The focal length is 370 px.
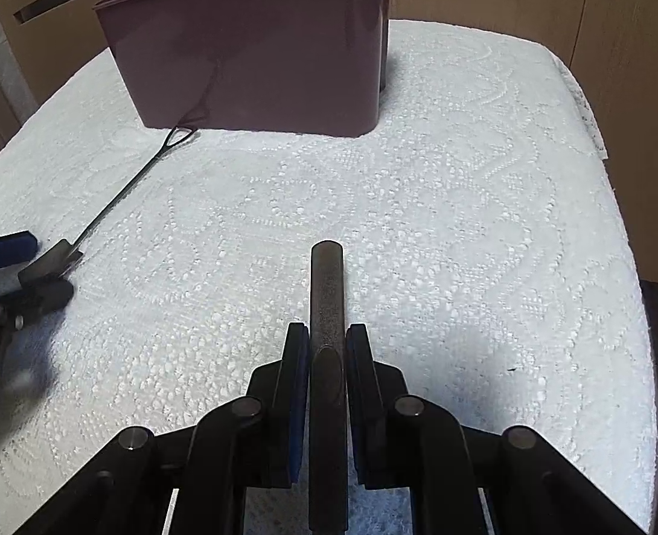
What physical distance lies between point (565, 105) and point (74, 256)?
356mm

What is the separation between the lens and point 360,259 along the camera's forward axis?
16.5 centimetres

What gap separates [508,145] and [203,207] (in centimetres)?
18.5

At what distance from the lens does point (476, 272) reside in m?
0.156

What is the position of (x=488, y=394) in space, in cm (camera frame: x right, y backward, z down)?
(6.0, -12.6, 4.9)

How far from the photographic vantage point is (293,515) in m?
0.107

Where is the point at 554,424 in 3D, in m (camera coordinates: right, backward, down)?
(0.086, -0.115, 0.063)

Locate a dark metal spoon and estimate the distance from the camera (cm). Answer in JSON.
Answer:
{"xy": [327, 305], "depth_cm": 14.4}

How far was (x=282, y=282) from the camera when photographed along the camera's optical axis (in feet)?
0.530

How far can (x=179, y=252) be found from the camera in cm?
17.5

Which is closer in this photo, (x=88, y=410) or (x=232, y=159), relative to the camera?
(x=88, y=410)

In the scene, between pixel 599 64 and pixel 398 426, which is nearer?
pixel 398 426

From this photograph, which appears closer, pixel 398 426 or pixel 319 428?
pixel 398 426

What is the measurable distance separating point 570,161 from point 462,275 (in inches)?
4.75

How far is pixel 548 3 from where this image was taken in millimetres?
267

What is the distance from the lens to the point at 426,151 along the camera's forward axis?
20.2cm

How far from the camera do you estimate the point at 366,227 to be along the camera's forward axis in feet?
0.574

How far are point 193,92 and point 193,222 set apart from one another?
0.305ft
